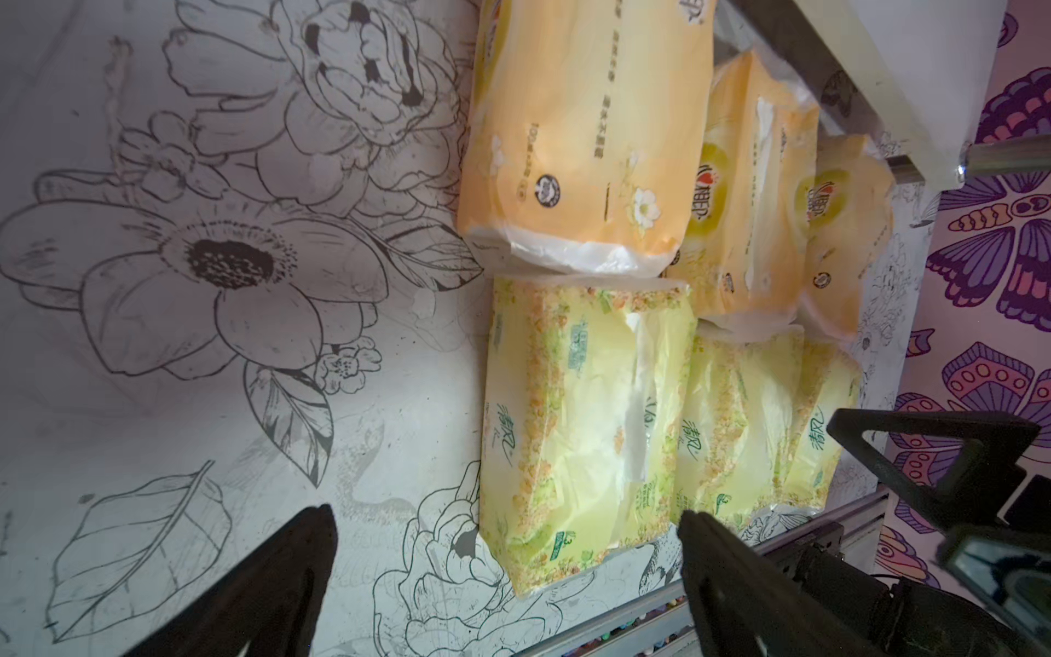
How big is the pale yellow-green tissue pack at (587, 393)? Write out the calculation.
Physical size ~ 12.2 cm
Opposite edges: (575, 573), (595, 279)
Size in the image = sqrt((595 - 575)**2 + (573 - 279)**2) = 295 px
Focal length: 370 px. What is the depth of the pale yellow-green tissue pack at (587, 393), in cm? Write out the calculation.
Distance = focal length * physical size / size in the image = 370 * 12.2 / 295 = 15.3 cm
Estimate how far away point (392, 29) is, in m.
0.136
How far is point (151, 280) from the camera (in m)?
0.112
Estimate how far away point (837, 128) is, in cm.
32.4
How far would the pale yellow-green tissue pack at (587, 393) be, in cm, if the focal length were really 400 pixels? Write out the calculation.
Distance = focal length * physical size / size in the image = 400 * 12.2 / 295 = 16.5 cm
